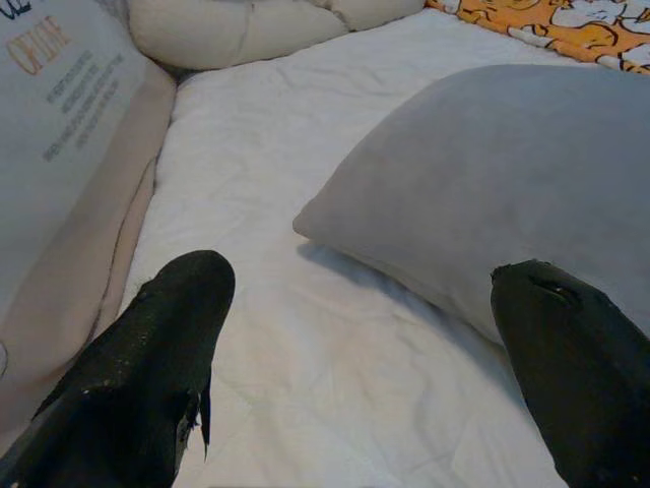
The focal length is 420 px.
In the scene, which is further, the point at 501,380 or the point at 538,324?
the point at 501,380

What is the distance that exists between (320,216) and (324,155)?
0.242 meters

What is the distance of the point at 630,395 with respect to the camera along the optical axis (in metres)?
0.061

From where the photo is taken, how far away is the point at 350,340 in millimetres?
341

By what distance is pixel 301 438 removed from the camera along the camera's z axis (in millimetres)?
288

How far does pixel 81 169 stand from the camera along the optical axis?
1.715 ft

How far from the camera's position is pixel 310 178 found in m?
0.547

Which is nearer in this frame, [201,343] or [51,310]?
[201,343]

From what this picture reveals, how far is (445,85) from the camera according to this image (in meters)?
0.365

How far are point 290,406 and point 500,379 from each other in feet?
0.500

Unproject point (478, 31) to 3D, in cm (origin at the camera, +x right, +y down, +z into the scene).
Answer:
(31.7, -45.4, 86.2)

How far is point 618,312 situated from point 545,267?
18 millimetres

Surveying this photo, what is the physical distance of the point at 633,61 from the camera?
24.45 inches

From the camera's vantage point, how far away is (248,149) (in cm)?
63.8

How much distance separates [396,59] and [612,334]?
0.862 metres

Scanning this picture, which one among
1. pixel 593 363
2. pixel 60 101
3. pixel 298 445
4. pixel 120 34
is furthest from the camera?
pixel 120 34

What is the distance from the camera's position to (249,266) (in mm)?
432

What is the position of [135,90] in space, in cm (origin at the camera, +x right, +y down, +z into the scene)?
(-35.6, -29.2, 76.8)

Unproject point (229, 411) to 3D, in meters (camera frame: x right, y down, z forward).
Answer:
(-0.074, 0.123, 0.312)

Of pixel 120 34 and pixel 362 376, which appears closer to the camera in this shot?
pixel 362 376

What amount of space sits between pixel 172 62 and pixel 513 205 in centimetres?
92.6

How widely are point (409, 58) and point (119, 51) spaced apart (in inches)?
21.95

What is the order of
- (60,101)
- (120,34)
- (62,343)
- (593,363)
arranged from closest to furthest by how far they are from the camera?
(593,363), (62,343), (60,101), (120,34)
